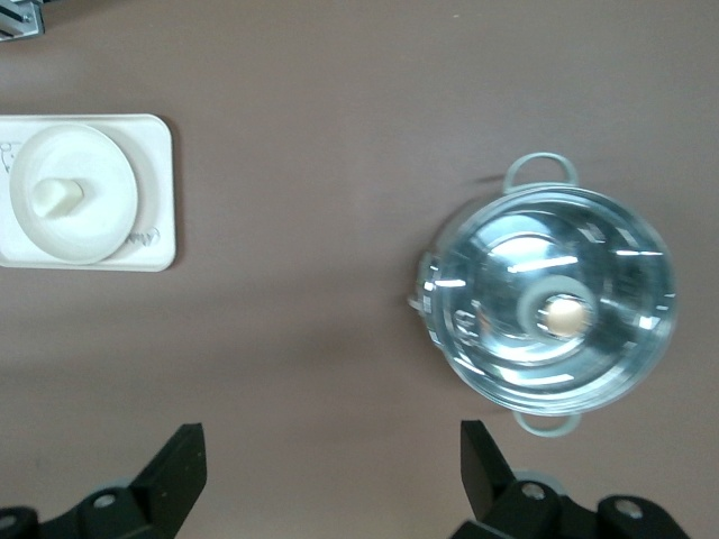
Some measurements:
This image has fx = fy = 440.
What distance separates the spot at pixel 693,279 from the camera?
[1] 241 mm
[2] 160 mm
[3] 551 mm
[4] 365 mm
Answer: [3] 551 mm
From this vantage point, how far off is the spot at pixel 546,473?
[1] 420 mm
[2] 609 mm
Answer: [2] 609 mm
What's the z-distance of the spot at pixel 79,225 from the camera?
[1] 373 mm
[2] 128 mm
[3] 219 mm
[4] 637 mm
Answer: [4] 637 mm
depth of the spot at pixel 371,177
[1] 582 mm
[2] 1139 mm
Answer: [1] 582 mm
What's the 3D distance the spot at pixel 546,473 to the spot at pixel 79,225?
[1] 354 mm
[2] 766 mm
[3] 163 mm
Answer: [2] 766 mm
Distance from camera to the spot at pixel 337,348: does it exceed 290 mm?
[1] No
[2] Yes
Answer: [2] Yes
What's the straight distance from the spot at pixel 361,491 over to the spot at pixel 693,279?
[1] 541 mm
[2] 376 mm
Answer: [1] 541 mm
